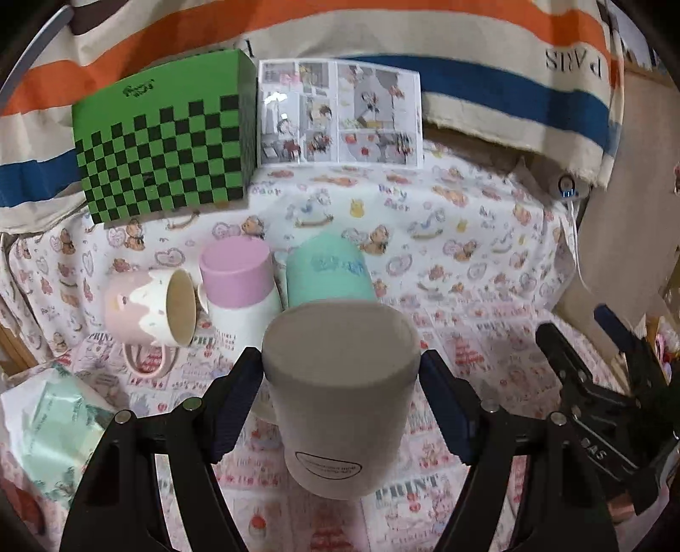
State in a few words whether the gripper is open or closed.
Open, with fingers apart around a mug

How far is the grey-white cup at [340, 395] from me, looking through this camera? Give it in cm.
Looking through the camera, the grey-white cup at [340, 395] is about 9.0 centimetres away.

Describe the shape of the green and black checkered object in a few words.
A rectangular box

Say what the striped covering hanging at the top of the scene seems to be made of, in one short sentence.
It seems to be made of fabric.

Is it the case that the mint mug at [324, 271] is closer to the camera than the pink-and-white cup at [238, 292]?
no

